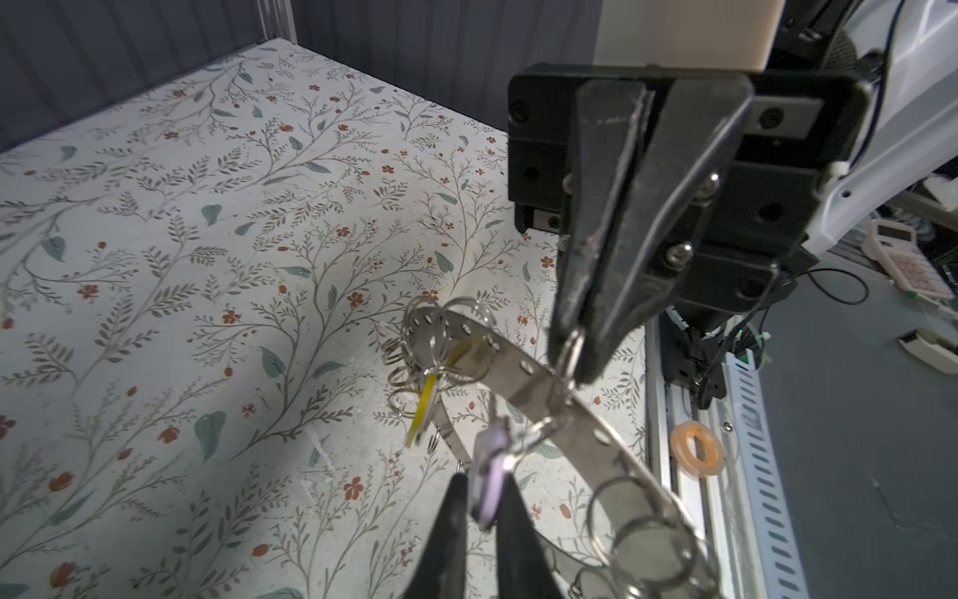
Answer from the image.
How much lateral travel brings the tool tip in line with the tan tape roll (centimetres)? 21.3 cm to the right
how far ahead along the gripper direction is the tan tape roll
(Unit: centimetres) about 18.1 cm
